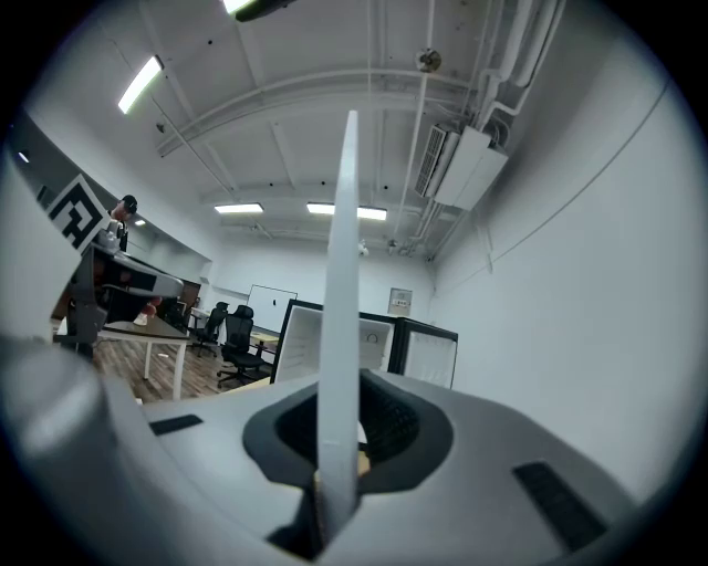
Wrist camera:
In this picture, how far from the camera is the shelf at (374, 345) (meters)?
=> approx. 0.72 meters
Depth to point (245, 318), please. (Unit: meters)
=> approx. 2.37 meters
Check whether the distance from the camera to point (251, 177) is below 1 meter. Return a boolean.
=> false
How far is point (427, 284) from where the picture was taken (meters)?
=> approx. 3.39 meters
